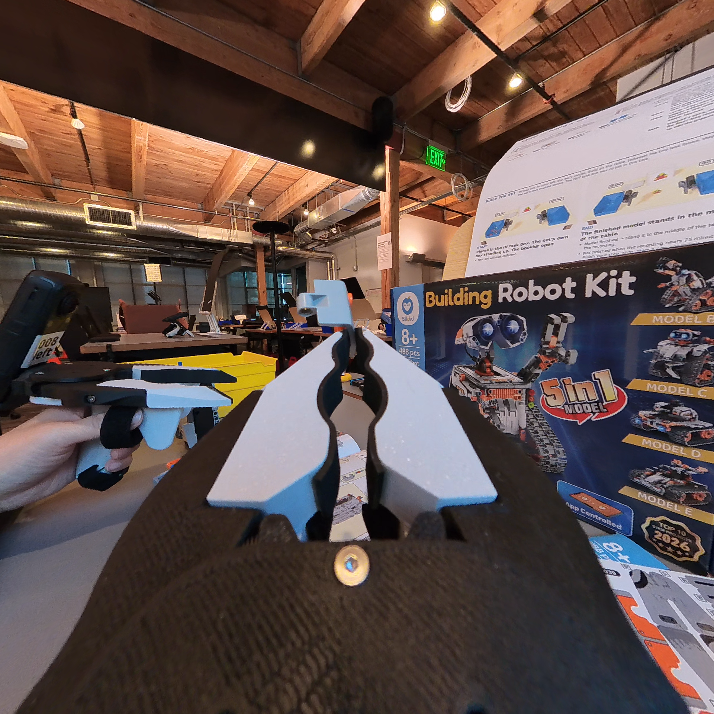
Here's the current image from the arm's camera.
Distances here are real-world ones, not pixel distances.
The direct distance between pixel <674, 38> and pixel <390, 452> works out to 468.0 cm.
As far as I can tell, pixel <89, 443> is 27.4 cm from the camera.
The camera sees pixel <51, 645> at a depth of 17.5 cm.
Pixel <651, 528> has a depth from the camera of 22.5 cm.
The camera is separated from pixel <390, 452> by 7.5 cm.
The distance from pixel <89, 443> to pixel <175, 52> is 337.8 cm.
